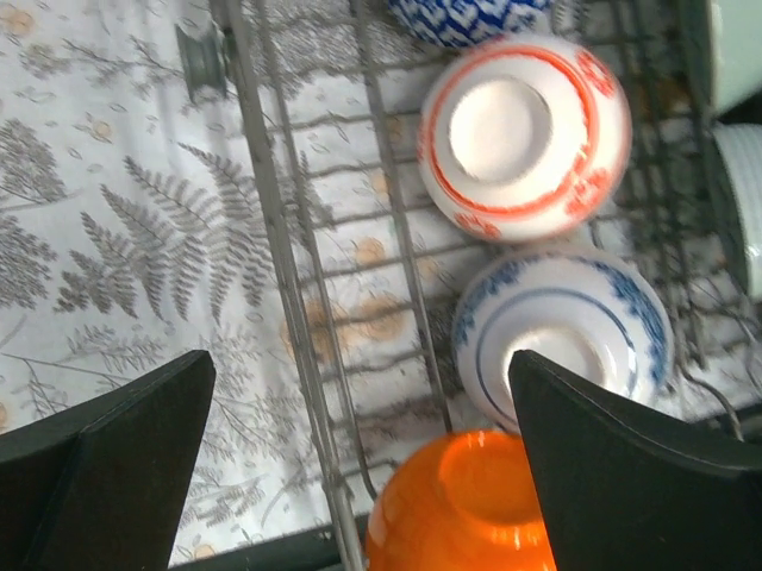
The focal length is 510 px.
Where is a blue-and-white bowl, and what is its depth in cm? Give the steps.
Position in the image: (560, 302)
Edge pixels: (455, 353), (664, 311)
Apparent span = sqrt((664 - 455)**2 + (353 - 311)**2) = 213 px
Actual span ~ 10.7 cm
Depth = focal length * actual span / apparent span = 510 * 10.7 / 213 = 25.6 cm
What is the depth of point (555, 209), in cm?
25.2
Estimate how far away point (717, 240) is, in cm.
37.7
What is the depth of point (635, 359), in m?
0.239
